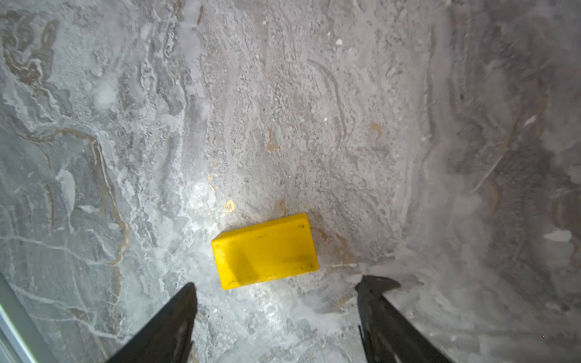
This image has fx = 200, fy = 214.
A string stretched from the yellow building block located at (266, 249) to pixel (500, 83) would measure 0.156 metres.
Between pixel (500, 83) and pixel (52, 259), the greater distance from the camera belongs to pixel (52, 259).
The real-world distance between pixel (113, 136) and pixel (450, 326) is approximately 0.244 metres.
As the crow flies, pixel (453, 342) to pixel (202, 208) is 0.174 metres.
Between the yellow building block located at (266, 249) and pixel (113, 136), the one that comes first in depth is the yellow building block located at (266, 249).
The vector from pixel (126, 230) to pixel (52, 259) has a length of 0.067 metres.
